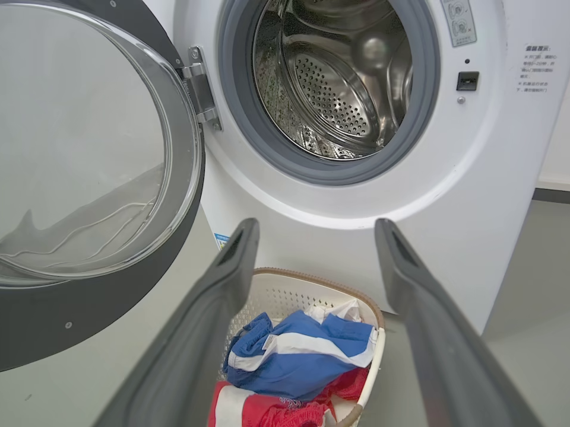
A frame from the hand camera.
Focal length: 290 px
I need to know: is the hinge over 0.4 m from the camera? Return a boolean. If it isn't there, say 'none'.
True

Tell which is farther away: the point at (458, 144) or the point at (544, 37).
The point at (458, 144)

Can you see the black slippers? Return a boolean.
False

